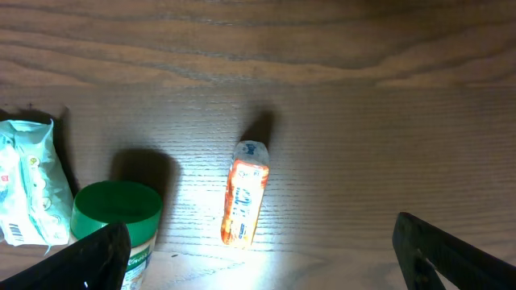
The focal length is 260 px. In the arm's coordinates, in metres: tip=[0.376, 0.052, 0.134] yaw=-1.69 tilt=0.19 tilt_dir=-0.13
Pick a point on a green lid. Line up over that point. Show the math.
Green lid: at (111, 201)
Where the gripper would land: (255, 161)
Error right in the picture: about -0.115 m
Error up in the picture: about -0.039 m
Picture right, in the arm's axes = (cos(yaw), sin(yaw)) = (cos(-1.69), sin(-1.69)) = (-0.119, -0.993)
Picture up, in the arm's axes = (-sin(yaw), cos(yaw)) = (0.993, -0.119)
Move = error right * picture right + error up * picture up = -0.115 * (-0.119, -0.993) + (-0.039) * (0.993, -0.119) = (-0.025, 0.119) m
Goal = tip + move = (0.376, 0.052) + (-0.025, 0.119) = (0.351, 0.171) m
Distance to move = sqrt((-0.025)^2 + 0.119^2) = 0.122 m
Lined up before the move (within 0.02 m)? 0.122 >= 0.02, so no
